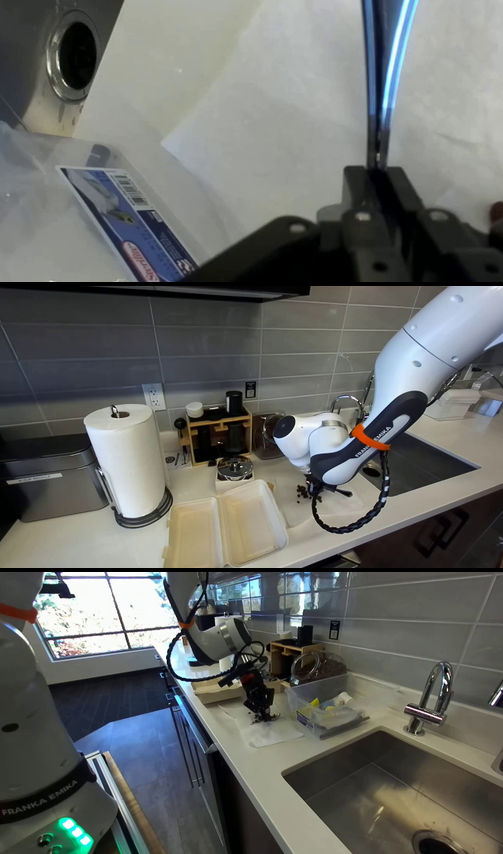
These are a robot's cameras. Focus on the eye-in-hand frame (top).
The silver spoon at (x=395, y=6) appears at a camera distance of 14.0 cm.
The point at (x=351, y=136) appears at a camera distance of 19.9 cm.
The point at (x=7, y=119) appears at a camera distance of 69.4 cm.
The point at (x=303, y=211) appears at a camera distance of 21.6 cm.
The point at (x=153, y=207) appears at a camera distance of 25.8 cm.
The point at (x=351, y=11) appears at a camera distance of 19.8 cm.
